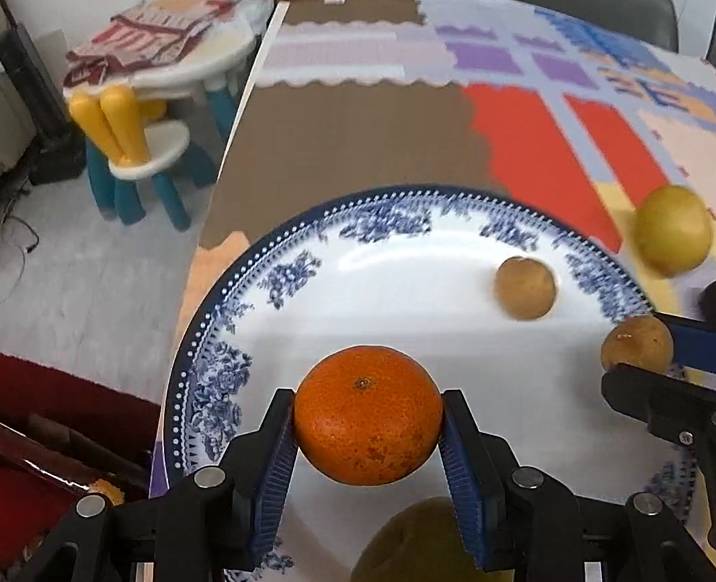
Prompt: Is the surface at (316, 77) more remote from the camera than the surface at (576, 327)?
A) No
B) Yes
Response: B

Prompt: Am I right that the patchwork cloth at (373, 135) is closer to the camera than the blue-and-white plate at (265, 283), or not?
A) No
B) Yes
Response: A

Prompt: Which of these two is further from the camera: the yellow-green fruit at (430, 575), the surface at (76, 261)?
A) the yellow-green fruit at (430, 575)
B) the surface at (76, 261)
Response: B

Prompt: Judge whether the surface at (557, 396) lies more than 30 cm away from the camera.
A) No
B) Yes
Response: A

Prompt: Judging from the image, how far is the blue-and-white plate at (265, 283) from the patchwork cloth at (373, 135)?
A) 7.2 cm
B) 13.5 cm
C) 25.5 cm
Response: B

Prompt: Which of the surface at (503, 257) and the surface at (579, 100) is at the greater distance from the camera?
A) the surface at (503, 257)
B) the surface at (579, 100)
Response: B

